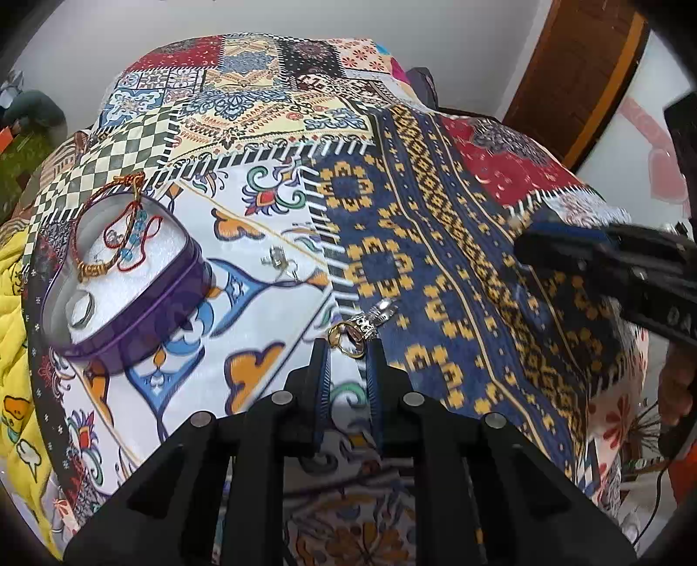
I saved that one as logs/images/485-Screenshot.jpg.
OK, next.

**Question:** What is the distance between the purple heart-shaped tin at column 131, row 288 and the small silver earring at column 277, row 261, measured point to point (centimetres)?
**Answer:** Approximately 8.1 centimeters.

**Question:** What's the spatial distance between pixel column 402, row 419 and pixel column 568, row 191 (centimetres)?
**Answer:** Approximately 25.0 centimeters.

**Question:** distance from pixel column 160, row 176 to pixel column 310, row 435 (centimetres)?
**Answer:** Approximately 19.9 centimeters.

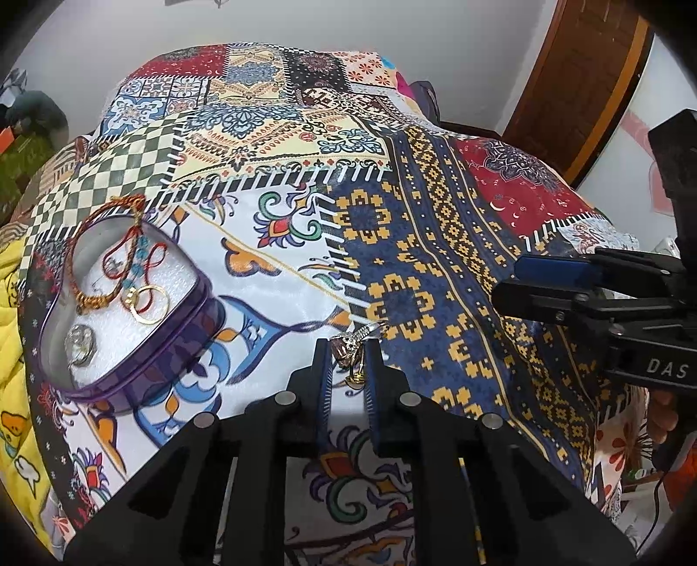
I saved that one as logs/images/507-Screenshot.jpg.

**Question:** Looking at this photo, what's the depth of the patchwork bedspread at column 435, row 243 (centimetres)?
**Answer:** Approximately 19.1 centimeters.

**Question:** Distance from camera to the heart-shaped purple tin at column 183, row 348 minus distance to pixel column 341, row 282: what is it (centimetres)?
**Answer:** Approximately -5.4 centimeters.

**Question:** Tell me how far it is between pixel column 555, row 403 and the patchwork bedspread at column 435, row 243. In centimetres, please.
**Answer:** Approximately 14.4 centimeters.

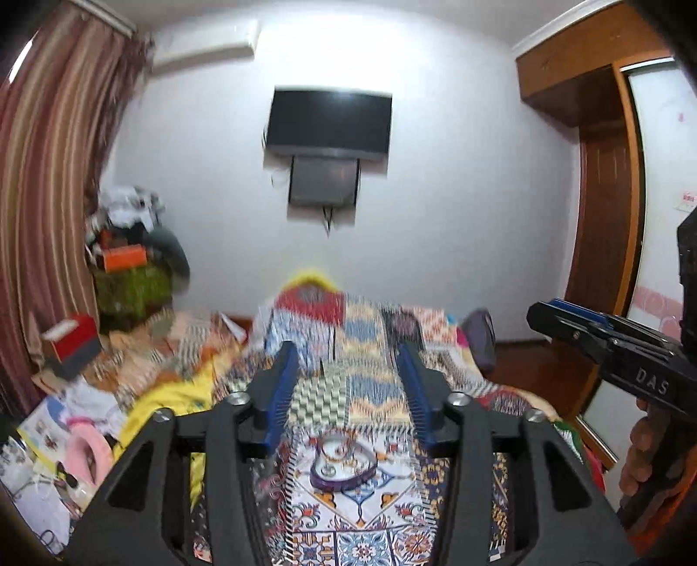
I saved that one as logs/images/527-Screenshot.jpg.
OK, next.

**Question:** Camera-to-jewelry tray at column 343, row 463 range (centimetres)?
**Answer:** Approximately 33.3 centimeters.

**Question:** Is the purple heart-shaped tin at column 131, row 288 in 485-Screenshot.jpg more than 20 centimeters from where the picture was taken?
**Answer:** Nope.

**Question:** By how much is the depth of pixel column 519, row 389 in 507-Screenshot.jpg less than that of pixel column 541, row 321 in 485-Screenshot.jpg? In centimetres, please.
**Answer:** 2.3 centimeters.

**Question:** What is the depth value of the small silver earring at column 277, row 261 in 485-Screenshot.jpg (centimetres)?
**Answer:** Approximately 14.4 centimeters.

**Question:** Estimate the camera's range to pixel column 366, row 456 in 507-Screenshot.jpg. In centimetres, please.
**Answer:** Approximately 9.8 centimeters.

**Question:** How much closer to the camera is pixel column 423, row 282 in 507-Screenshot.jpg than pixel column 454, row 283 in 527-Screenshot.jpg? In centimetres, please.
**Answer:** 160.1 centimeters.

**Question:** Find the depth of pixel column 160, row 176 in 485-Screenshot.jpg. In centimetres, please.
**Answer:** Approximately 15.3 centimeters.

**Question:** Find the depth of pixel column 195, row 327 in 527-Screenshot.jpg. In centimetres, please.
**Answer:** Approximately 101.0 centimeters.

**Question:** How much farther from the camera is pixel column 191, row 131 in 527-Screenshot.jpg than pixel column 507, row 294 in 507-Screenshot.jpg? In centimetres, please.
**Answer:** 124.7 centimeters.

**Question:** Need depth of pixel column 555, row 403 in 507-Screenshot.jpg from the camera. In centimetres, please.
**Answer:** Approximately 12.0 centimeters.

